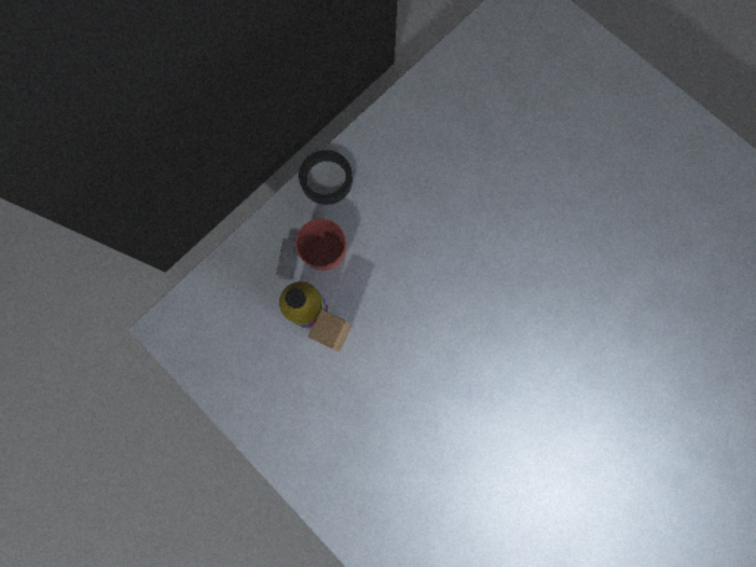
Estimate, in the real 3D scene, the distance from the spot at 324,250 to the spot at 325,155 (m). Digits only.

0.177

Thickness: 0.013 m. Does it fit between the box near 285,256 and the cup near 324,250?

no

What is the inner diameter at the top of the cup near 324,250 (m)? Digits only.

0.081

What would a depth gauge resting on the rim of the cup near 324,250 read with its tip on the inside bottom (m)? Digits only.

0.064

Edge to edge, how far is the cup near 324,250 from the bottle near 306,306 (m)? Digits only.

0.034

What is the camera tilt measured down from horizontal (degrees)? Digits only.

80

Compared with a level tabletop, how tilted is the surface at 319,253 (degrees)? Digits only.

0

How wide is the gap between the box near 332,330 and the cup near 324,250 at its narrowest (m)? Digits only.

0.079

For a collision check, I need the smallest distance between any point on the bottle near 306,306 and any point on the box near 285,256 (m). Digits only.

0.030

